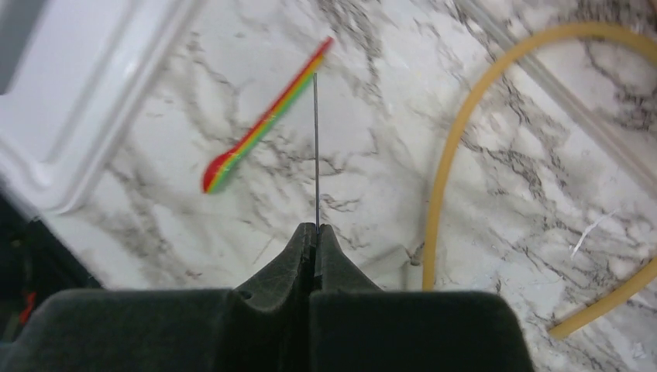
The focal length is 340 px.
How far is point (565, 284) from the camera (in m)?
0.214
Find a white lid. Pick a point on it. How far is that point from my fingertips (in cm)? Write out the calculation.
Where the fingertips would meet: at (318, 230), depth ~ 14.9 cm
White lid: at (99, 43), depth ~ 24.5 cm
Ahead = object depth - fingertip depth = 24.5 - 14.9 = 9.6 cm
Right of the fingertips ~ -16.5 cm
Down from the fingertips ~ -12.6 cm
Total distance = sqrt(ahead**2 + right**2 + down**2) = sqrt(9.6**2 + (-16.5)**2 + (-12.6)**2) = 22.9 cm
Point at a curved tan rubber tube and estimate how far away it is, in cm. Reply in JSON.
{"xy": [578, 30], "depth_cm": 19.2}
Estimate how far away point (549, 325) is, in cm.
21.9
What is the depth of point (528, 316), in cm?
22.1
